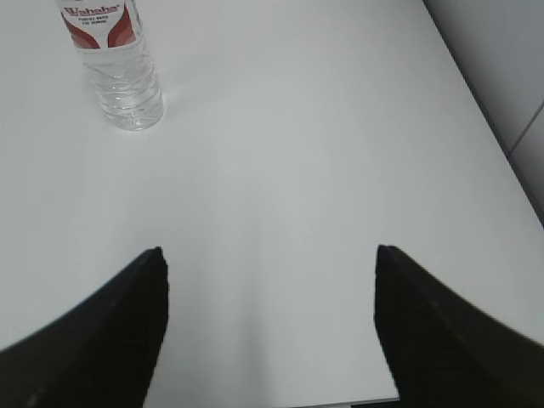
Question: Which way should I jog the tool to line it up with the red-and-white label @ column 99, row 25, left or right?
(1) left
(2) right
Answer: 1

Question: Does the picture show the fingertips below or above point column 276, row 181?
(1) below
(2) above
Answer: 1

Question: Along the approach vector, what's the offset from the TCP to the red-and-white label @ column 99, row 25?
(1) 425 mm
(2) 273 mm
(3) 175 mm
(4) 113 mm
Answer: 2

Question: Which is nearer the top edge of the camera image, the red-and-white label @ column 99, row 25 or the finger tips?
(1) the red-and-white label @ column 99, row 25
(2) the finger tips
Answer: 1

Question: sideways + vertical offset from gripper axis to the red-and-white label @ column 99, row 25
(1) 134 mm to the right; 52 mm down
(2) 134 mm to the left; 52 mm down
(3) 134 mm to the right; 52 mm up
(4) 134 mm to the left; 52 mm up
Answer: 4

